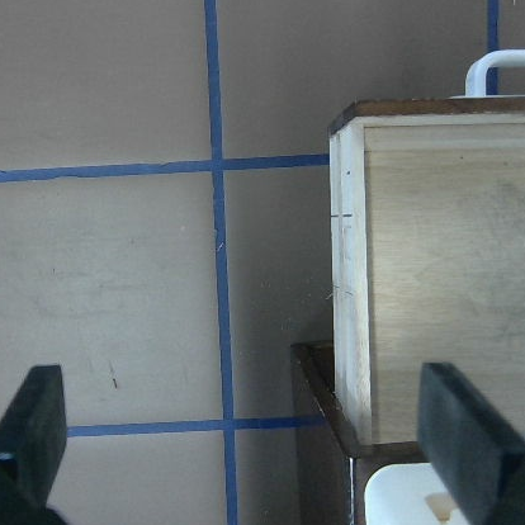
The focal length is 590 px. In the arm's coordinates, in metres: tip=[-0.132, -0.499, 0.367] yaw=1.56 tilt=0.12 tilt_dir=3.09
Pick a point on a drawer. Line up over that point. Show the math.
Drawer: at (455, 279)
Spot straight below the gripper: (220, 233)
Offset right in the image ≈ 0.159 m
Offset up in the image ≈ -0.021 m
Image right, in the arm's axes = (cos(yaw), sin(yaw)) = (cos(1.56), sin(1.56)) = (0.011, 1.000)
Image up, in the arm's axes = (-sin(yaw), cos(yaw)) = (-1.000, 0.011)
Move = offset right × image right + offset up × image up = 0.159 × (0.011, 1.000) + (-0.021) × (-1.000, 0.011) = (0.023, 0.159) m
Target = tip + move = (-0.132, -0.499) + (0.023, 0.159) = (-0.109, -0.340) m
Distance to move = √(0.023² + 0.159²) = 0.161 m
Lined up before the move (within 0.02 m)? 0.161 ≥ 0.02, so no
